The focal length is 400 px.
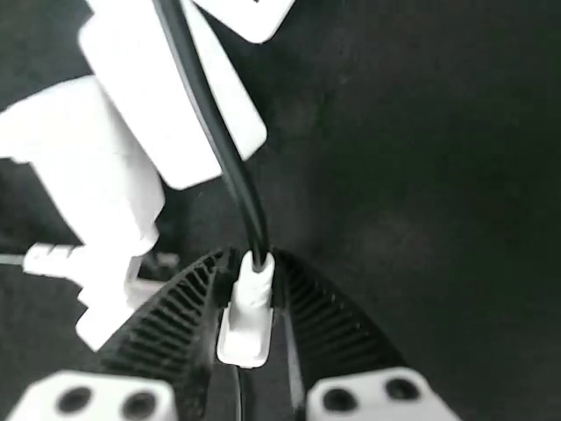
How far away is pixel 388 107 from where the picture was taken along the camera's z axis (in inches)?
4.97

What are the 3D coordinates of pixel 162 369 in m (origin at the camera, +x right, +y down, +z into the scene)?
(-0.023, 0.034, 0.082)

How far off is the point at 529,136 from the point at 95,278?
15.6 centimetres

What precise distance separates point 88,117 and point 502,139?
0.126m

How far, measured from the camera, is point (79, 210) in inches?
4.76

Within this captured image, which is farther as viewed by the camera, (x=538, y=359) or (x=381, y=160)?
(x=538, y=359)

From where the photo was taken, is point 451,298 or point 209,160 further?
point 451,298

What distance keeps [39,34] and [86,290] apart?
9.3cm

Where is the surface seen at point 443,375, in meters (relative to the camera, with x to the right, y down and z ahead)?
(0.079, 0.080, 0.188)

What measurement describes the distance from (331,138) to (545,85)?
6.5cm

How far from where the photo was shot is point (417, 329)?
0.174m

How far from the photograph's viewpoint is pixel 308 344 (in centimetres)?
9.0

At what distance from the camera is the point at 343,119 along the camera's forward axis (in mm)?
129

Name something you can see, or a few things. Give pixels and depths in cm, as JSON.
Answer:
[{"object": "small white plug", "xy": [245, 320], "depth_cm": 11.9}]

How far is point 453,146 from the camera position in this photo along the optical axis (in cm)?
13.2

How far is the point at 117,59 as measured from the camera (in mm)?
107

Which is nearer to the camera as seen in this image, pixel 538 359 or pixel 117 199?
pixel 117 199

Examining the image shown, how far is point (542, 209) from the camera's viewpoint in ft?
0.465
